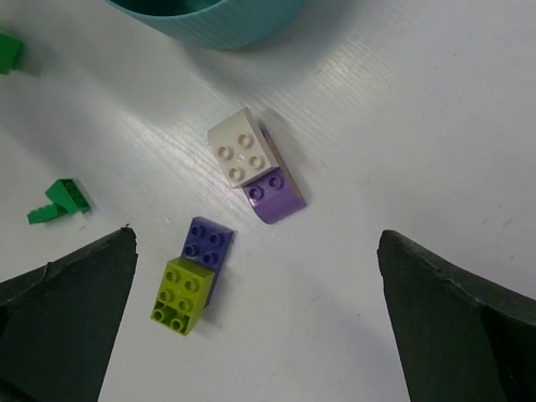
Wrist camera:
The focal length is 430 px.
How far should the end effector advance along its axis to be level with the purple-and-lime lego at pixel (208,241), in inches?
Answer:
The purple-and-lime lego at pixel (208,241) is 4 in ahead.
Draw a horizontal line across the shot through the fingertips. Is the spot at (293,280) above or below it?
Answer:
In the shot, the spot at (293,280) is below the fingertips.
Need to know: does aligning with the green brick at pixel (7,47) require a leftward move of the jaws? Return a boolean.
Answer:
True
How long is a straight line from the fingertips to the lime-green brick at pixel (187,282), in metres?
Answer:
roughly 0.17 m
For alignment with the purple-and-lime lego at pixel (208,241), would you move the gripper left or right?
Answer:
Pretty sure it's left.
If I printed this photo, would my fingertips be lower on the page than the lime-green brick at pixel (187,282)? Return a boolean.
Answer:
False.
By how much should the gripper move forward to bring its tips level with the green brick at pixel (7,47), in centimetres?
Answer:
23 cm in the pointing direction.
